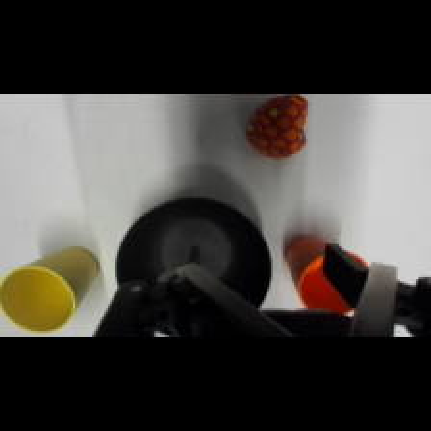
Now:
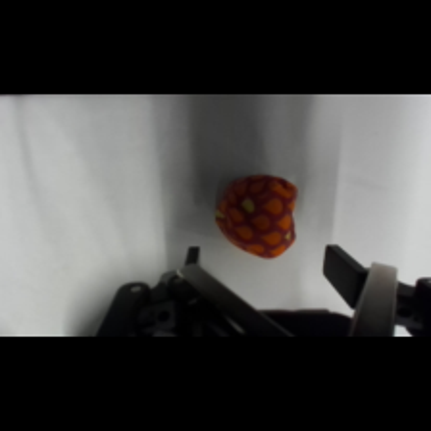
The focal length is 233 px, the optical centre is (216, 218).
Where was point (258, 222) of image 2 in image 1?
[278, 123]
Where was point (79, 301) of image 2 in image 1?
[142, 202]
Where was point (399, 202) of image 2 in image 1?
[380, 126]
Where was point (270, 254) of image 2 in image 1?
[288, 150]
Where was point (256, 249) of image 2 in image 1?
[279, 145]
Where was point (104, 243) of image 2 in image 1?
[162, 156]
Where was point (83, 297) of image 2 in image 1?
[145, 199]
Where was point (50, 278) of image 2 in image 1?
[122, 183]
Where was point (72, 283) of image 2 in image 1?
[137, 188]
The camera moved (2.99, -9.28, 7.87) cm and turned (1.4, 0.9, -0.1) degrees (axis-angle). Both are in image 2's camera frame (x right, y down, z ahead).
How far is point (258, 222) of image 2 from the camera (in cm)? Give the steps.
Same point in image 1: (278, 123)
Lens distortion: small
Corrected for the turn = (278, 123) rotated by (-1.4, -0.9, 0.1) degrees = (274, 130)
Shift in y = 130 - 222 = -92 px
Pixels from centre = 130 - 218 = -88 px
Depth = (focal length × move down - pixels from centre × move ahead) / shift = (233 × (-9.28) - (-88) × 7.87) / (-92) = (-2162.24 - (-692.56)) / (-92) = -1469.68 / (-92) = 16.0 cm
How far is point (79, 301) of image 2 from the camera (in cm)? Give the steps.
Same point in image 1: (142, 202)
Lens distortion: small
Corrected for the turn = (142, 202) rotated by (-1.4, -0.9, 0.1) degrees = (138, 208)
Shift in y = 208 - 301 = -93 px
Pixels from centre = 208 - 218 = -10 px
Depth = (focal length × move down - pixels from centre × move ahead) / shift = (233 × (-9.28) - (-10) × 7.87) / (-93) = (-2162.24 - (-78.7)) / (-93) = -2083.54 / (-93) = 22.4 cm
